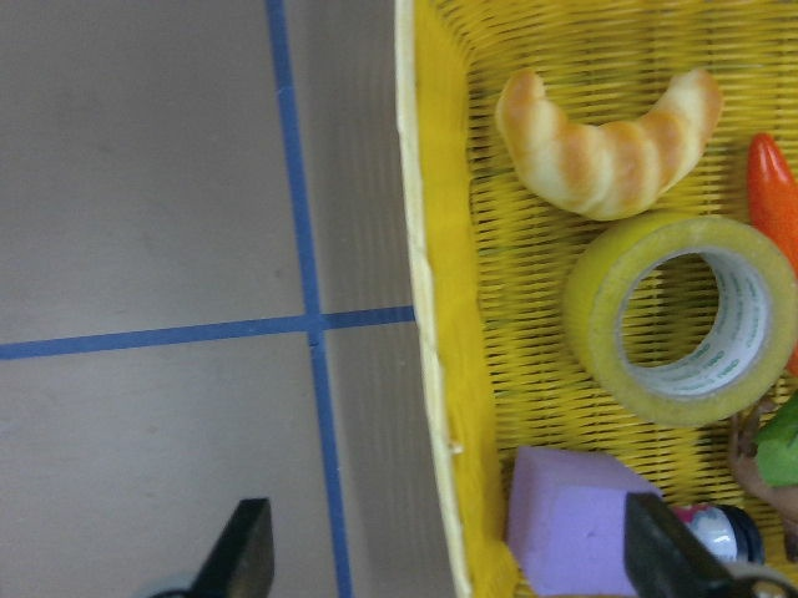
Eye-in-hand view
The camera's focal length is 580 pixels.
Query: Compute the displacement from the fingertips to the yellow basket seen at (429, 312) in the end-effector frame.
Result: 0.0 centimeters to the left / 4.1 centimeters up / 11.5 centimeters forward
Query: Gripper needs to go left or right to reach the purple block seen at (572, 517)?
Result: right
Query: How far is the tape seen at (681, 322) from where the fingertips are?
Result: 25.1 centimeters
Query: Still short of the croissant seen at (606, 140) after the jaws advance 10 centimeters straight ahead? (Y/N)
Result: Y
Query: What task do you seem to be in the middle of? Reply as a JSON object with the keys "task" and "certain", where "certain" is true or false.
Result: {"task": "picking up or placing an item at the container of assorted objects", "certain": false}
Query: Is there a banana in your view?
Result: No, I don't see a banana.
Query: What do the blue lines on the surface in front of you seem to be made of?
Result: They look like strips of coloured adhesive tape.
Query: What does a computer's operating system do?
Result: It manages the computer's hardware and lets other programs run on it.
